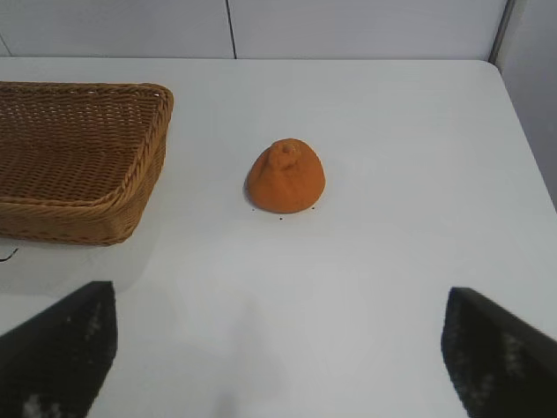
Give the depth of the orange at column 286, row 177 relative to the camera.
17.3 inches

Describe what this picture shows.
A white table holds a brown woven basket on the left and a rounded orange object with a knob on top near the middle, with dark gripper fingers at the lower corners.

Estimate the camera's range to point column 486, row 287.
15.9 inches

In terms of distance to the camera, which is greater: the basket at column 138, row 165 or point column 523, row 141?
point column 523, row 141

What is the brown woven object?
It is a basket.

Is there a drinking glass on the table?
No, there is no drinking glass on the table.

